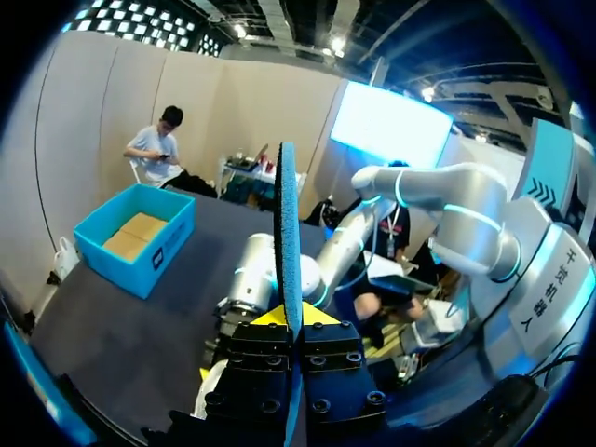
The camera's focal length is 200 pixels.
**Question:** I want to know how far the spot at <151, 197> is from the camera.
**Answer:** ~62.7 cm

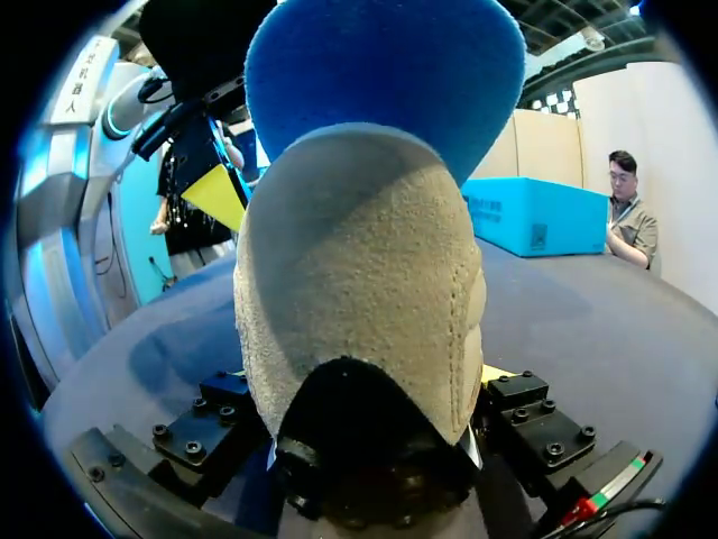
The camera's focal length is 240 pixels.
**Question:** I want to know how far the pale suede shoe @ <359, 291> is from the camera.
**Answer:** ~5.0 cm

